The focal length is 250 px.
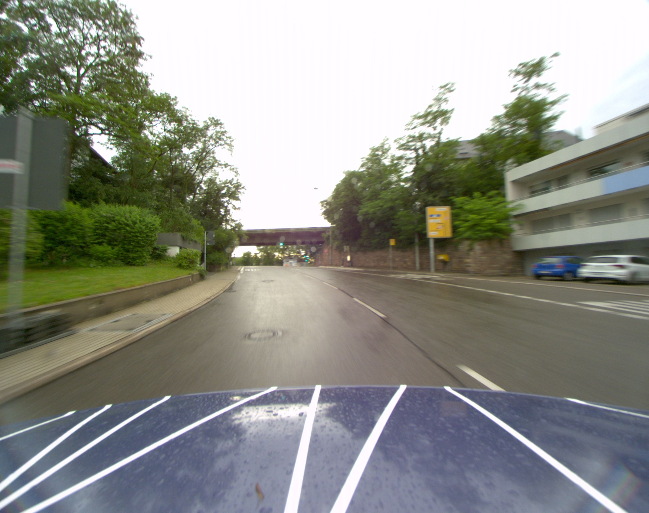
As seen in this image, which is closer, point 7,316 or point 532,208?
point 7,316

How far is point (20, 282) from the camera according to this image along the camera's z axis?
8211 mm

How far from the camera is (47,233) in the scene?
32.4ft

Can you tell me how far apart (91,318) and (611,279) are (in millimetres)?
20174

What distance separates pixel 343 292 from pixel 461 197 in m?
16.8

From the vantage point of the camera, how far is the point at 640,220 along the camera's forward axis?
49.0 feet

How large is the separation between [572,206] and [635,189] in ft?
11.4

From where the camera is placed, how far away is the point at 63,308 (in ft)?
17.7

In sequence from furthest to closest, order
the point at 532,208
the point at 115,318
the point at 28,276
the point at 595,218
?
the point at 532,208
the point at 595,218
the point at 28,276
the point at 115,318

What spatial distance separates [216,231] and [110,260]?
15317 millimetres

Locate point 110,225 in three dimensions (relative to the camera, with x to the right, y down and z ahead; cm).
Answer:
(-1129, -160, 1298)

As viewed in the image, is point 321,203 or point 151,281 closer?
point 151,281

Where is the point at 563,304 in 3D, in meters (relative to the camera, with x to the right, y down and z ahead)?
(6.99, 1.42, 7.52)

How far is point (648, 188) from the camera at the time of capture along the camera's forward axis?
14119 mm

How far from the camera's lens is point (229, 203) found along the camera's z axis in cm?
3972

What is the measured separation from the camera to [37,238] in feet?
26.1

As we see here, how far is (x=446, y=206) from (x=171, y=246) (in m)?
22.6

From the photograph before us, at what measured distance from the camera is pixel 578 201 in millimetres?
16479

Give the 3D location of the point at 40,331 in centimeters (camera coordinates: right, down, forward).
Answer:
(-503, 132, 430)

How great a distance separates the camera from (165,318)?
700cm

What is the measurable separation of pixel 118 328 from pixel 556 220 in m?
25.9

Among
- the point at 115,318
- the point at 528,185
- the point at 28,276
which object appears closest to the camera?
the point at 115,318

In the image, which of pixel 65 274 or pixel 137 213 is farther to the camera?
pixel 137 213
